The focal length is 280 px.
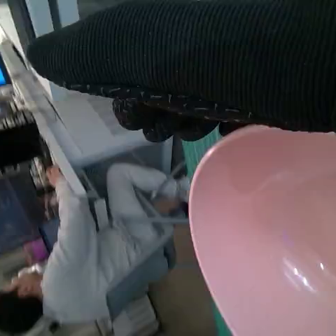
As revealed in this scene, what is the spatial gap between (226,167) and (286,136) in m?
0.040

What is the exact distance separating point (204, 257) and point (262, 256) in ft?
0.132

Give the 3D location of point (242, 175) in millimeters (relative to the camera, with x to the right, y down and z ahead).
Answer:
(45, 5, 172)

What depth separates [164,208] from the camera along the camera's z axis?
4.422ft

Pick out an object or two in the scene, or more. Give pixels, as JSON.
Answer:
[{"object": "seated person", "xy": [97, 245]}]

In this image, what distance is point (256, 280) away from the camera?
0.197m

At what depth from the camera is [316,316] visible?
17.7cm

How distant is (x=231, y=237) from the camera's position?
197 mm

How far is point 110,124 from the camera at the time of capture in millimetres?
1381

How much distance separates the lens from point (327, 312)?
175mm

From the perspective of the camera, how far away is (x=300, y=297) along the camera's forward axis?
0.187m

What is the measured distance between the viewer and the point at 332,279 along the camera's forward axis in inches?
7.02

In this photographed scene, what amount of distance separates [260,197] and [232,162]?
0.038 metres

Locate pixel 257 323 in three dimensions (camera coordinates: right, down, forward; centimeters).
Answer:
(5.9, 10.3, 18.8)

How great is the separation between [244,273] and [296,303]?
37 mm
